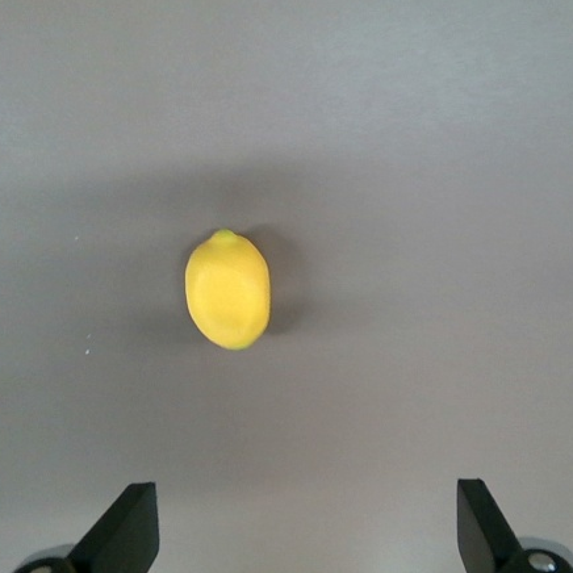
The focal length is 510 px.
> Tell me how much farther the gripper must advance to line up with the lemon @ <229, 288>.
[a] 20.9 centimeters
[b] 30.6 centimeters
[a]
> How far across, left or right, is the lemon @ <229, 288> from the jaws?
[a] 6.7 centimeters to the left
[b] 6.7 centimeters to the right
[a]
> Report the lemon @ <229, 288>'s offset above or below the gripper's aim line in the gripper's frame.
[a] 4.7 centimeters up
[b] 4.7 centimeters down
[a]
